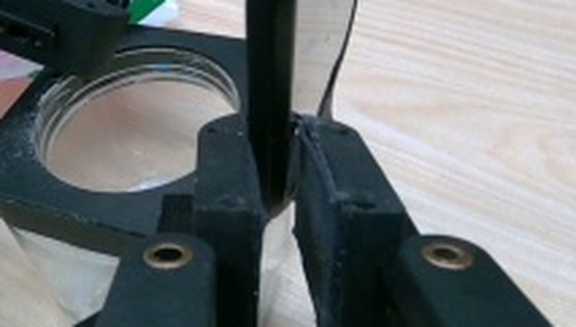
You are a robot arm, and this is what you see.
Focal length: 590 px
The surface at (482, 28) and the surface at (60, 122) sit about 0.225 m from each other.
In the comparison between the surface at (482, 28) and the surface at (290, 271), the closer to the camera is the surface at (290, 271).
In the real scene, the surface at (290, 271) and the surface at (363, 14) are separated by 0.161 m, point to point.
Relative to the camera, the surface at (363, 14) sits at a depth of 0.318 m.
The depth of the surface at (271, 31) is 0.081 m.
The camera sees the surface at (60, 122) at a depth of 0.163 m.
